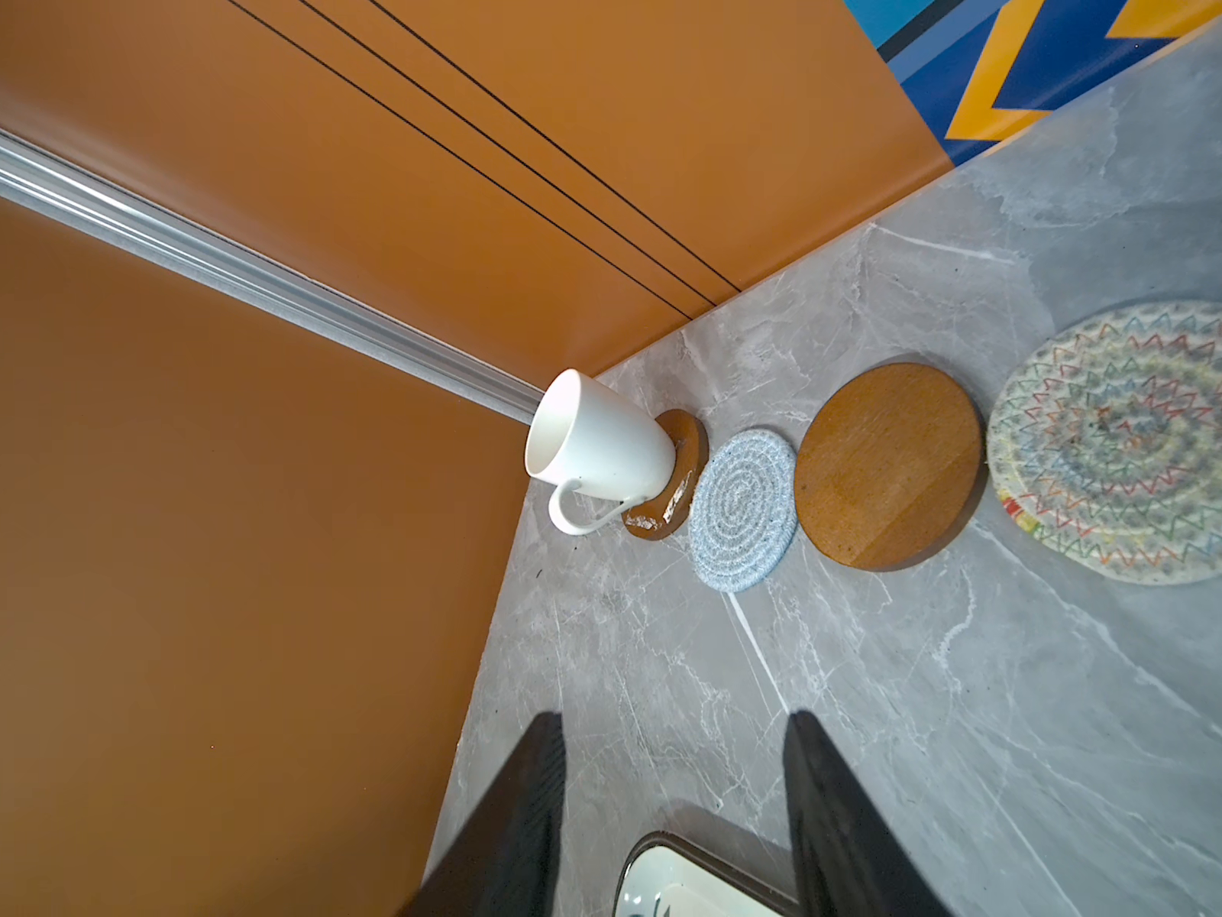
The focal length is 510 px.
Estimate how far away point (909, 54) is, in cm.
29.4
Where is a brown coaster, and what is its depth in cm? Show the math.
Position in the image: (890, 463)
Edges: (881, 366), (895, 568)
Apparent span = √((895 - 881)² + (568 - 366)²) = 202 px
Actual span ≈ 10.8 cm
Distance from the camera = focal length × actual span / apparent span = 510 × 10.8 / 202 = 27.3 cm
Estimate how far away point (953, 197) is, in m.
0.315
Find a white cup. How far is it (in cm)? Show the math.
Position in the image: (599, 450)
Edges: (533, 477), (645, 413)
Apparent span = √((645 - 533)² + (477 - 413)²) = 129 px
Actual span ≈ 9.5 cm
Distance from the camera = focal length × actual span / apparent span = 510 × 9.5 / 129 = 37.6 cm
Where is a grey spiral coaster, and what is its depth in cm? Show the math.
Position in the image: (741, 517)
Edges: (741, 433), (745, 589)
Apparent span = √((745 - 741)² + (589 - 433)²) = 156 px
Actual span ≈ 10.6 cm
Distance from the camera = focal length × actual span / apparent span = 510 × 10.6 / 156 = 34.7 cm
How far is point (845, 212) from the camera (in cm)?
39.7
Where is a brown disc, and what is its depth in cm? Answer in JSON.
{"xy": [655, 517], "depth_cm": 42.0}
